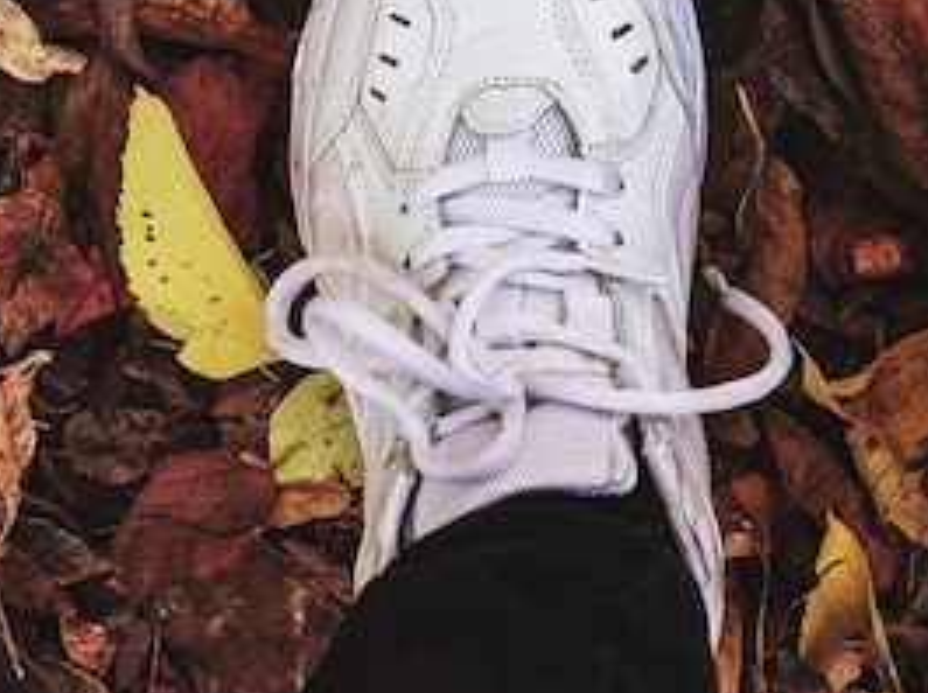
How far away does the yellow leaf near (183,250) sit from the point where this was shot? Around 0.75 m
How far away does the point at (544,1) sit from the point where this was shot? Around 0.74 m
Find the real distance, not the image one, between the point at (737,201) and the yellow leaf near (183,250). Around 0.15 m
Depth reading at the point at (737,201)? Around 0.77 m
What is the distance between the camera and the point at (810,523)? Around 0.76 m
